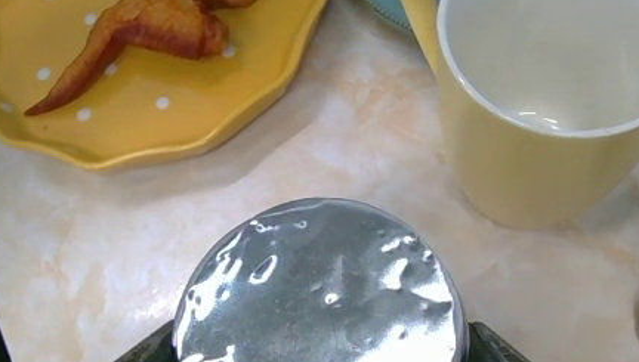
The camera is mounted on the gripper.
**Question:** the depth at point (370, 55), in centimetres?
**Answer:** 32.7 cm.

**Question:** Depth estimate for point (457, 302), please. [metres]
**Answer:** 0.119 m.

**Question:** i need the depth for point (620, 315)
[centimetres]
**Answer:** 25.1 cm.

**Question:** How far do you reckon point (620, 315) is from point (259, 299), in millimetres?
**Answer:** 187 mm.

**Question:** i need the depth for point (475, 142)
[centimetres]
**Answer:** 21.1 cm.

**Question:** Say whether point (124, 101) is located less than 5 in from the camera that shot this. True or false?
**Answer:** False.

